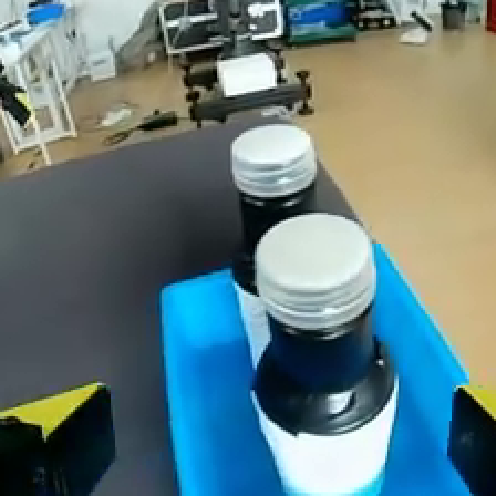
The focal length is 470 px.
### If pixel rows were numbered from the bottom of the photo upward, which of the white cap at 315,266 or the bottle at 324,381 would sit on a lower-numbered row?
The bottle

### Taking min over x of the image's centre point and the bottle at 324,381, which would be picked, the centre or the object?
The centre

